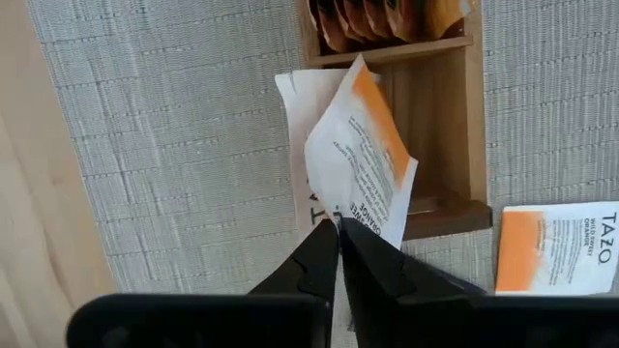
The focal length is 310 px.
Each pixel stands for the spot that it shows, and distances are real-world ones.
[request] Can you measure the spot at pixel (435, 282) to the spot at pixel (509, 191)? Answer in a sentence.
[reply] Going straight from the spot at pixel (435, 282) to the spot at pixel (509, 191) covers 0.183 m.
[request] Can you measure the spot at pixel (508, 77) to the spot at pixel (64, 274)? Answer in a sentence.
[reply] Going straight from the spot at pixel (508, 77) to the spot at pixel (64, 274) covers 0.325 m.
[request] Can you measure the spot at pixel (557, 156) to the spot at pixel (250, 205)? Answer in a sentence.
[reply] Going straight from the spot at pixel (557, 156) to the spot at pixel (250, 205) covers 0.206 m.
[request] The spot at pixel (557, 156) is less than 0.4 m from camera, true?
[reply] Yes
